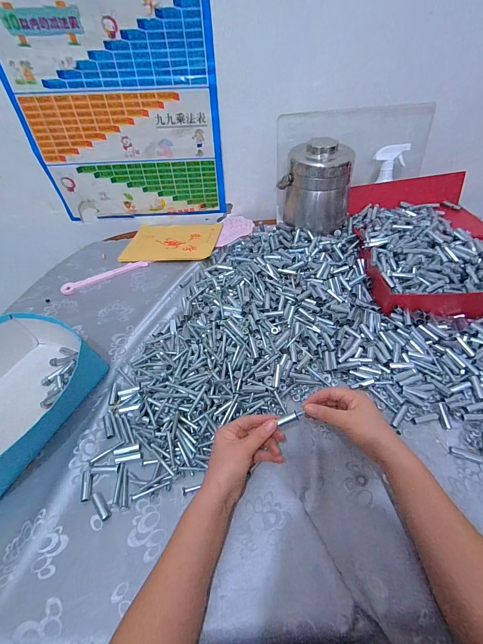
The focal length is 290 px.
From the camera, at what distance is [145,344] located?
588mm

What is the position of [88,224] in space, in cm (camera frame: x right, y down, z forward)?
(-46.7, -29.6, 90.2)

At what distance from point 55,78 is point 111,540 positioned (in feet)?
2.943

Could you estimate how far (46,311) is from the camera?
67.9 cm

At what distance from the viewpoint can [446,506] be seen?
30.7 cm

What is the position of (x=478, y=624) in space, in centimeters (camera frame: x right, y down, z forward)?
(22.4, 28.7, 26.3)

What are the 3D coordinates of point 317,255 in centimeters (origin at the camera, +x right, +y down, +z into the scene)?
(17.7, -15.3, 67.5)

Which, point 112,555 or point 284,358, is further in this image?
point 284,358

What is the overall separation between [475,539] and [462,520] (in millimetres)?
18

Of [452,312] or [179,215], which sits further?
[179,215]

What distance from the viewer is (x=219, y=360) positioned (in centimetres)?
49.5

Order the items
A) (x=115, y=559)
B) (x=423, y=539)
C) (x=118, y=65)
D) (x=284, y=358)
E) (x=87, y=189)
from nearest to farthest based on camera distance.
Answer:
(x=423, y=539) < (x=115, y=559) < (x=284, y=358) < (x=118, y=65) < (x=87, y=189)

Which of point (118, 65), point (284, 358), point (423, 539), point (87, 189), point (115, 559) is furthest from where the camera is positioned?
point (87, 189)

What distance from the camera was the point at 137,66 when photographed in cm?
64.7

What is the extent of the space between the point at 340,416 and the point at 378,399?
0.146m

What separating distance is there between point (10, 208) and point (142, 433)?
88.3 centimetres

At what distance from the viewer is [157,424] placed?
455mm

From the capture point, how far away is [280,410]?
0.468 metres

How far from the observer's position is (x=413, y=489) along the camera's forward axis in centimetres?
32.0

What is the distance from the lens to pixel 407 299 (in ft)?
1.836

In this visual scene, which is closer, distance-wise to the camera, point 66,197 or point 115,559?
point 115,559

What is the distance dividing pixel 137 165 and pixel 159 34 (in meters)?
0.267

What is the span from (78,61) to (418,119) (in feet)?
2.595
